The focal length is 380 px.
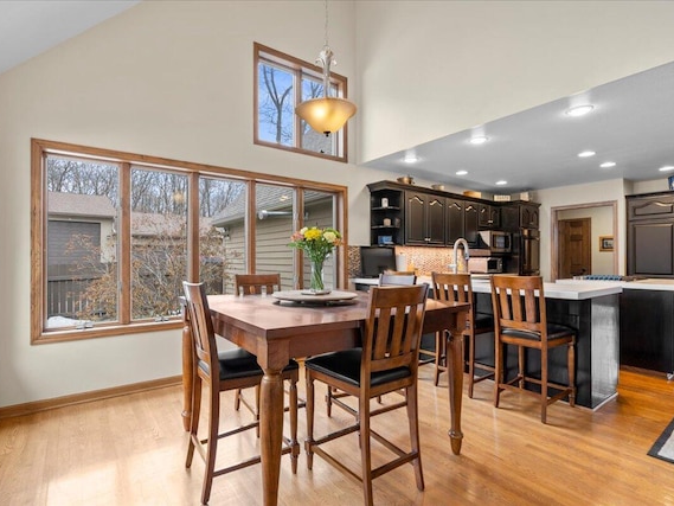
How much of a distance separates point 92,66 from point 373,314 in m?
3.21

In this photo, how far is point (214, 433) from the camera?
181 cm

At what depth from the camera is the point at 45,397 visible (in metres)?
2.91

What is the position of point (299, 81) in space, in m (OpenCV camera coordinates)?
(-0.47, -2.13, 4.65)

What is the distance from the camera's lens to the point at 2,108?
2751 mm

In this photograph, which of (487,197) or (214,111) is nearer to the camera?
(214,111)

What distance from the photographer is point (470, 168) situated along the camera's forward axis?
17.8 ft

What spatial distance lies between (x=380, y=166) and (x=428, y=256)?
177cm

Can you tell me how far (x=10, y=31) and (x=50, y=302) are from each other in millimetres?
1994

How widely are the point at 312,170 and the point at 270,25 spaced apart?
1.68m

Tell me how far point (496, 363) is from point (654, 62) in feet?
7.72

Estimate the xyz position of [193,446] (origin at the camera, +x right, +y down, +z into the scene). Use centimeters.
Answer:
(-83, 111, 214)

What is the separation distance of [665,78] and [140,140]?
4.13 meters

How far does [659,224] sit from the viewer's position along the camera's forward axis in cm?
577

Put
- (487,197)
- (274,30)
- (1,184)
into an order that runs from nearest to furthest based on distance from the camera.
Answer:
(1,184), (274,30), (487,197)

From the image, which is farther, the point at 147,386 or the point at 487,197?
the point at 487,197

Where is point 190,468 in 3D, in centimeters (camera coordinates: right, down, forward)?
(-84, 123, 213)

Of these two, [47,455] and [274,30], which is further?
[274,30]

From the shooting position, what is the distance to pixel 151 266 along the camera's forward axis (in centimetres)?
354

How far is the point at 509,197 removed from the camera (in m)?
6.83

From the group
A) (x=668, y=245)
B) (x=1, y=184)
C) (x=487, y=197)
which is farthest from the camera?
(x=487, y=197)

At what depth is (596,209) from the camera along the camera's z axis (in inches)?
335

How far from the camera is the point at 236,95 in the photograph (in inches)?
156
